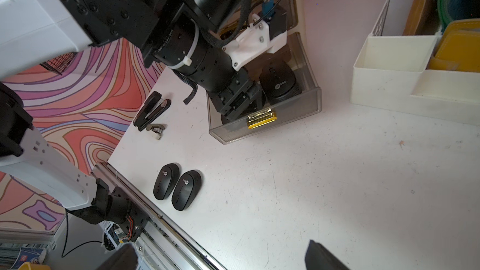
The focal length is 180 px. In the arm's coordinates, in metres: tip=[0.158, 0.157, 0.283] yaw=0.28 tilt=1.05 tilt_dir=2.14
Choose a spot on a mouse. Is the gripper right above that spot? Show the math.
Mouse: pixel (189, 184)
Spot straight below the gripper: (295, 259)
Offset right in the picture ≈ -0.216 m
Offset up in the picture ≈ 0.147 m
Picture right, in the arm's axes = (cos(yaw), sin(yaw)) = (cos(0.28), sin(0.28)) = (0.961, 0.276)
Picture up, in the arm's axes = (-sin(yaw), cos(yaw)) = (-0.276, 0.961)
Move = offset right × picture right + offset up × picture up = -0.216 × (0.961, 0.276) + 0.147 × (-0.276, 0.961) = (-0.248, 0.082) m
Target = tip + move = (0.158, 0.157) + (-0.248, 0.082) = (-0.090, 0.239) m
Length of the move = √((-0.248)² + 0.082²) = 0.261 m
Lined up (within 0.02 m)? 0.261 ≥ 0.02, so no
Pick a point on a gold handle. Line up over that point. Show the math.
Gold handle: pixel (263, 116)
Spot straight below the gripper: (295, 259)
Offset right in the picture ≈ -0.003 m
Offset up in the picture ≈ 0.202 m
Picture right, in the arm's axes = (cos(yaw), sin(yaw)) = (cos(0.28), sin(0.28)) = (0.961, 0.276)
Picture up, in the arm's axes = (-sin(yaw), cos(yaw)) = (-0.276, 0.961)
Move = offset right × picture right + offset up × picture up = -0.003 × (0.961, 0.276) + 0.202 × (-0.276, 0.961) = (-0.059, 0.193) m
Target = tip + move = (0.158, 0.157) + (-0.059, 0.193) = (0.099, 0.350) m
Length of the move = √((-0.059)² + 0.193²) = 0.202 m
Lined up to begin with (within 0.02 m)? 0.202 ≥ 0.02, so no
